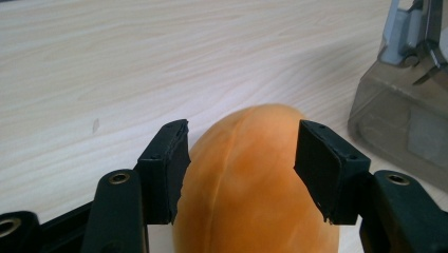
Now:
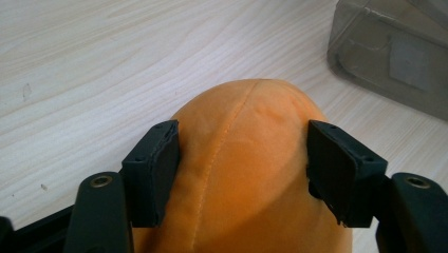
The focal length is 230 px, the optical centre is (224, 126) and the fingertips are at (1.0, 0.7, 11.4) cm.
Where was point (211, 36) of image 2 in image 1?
[247, 95]
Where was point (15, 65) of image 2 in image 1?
[91, 104]
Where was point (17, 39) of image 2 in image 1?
[96, 83]
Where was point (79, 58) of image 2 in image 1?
[139, 103]
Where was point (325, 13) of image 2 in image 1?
[350, 84]
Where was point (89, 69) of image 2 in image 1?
[145, 112]
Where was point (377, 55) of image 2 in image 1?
[397, 129]
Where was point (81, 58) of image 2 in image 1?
[140, 103]
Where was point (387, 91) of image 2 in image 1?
[404, 163]
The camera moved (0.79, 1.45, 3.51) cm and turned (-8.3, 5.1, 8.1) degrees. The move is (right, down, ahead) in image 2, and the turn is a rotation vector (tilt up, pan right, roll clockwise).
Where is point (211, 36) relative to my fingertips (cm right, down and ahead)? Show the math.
In image 1: (247, 95)
Lens distortion: small
Corrected for the turn = (247, 95) rotated by (8.3, -5.1, -8.1) degrees = (220, 59)
Parallax in y = 59 - 36 = 23 px
Pixels from centre = 59 - 126 = -67 px
Depth = (focal length * move down - pixels from centre * move ahead) / parallax = (230 * 1.45 - (-67) * 3.51) / 23 = (333.5 - (-235.17)) / 23 = 568.67 / 23 = 24.7 cm
Right of the camera ≈ -1.3 cm
Down from the camera ≈ -9.8 cm
From the fingertips = (right, down, depth) - fingertips = (-1.3, -9.8, 24.7) - (1.0, 0.7, 11.4) = (-2.3, -10.5, 13.3) cm
Between the fingers? no
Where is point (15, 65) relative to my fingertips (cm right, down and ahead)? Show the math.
In image 1: (91, 104)
Lens distortion: small
Corrected for the turn = (91, 104) rotated by (8.3, -5.1, -8.1) degrees = (55, 90)
Parallax in x = 55 - 15 = 40 px
Pixels from centre = 55 - 224 = -169 px
Depth = (focal length * move right - pixels from centre * move ahead) / parallax = (230 * 0.79 - (-169) * 3.51) / 40 = (181.7 - (-593.19)) / 40 = 774.89 / 40 = 19.4 cm
Right of the camera ≈ -17.8 cm
Down from the camera ≈ -5.2 cm
From the fingertips = (right, down, depth) - fingertips = (-17.8, -5.2, 19.4) - (1.0, 0.7, 11.4) = (-18.8, -5.9, 8.0) cm
Between the fingers? no
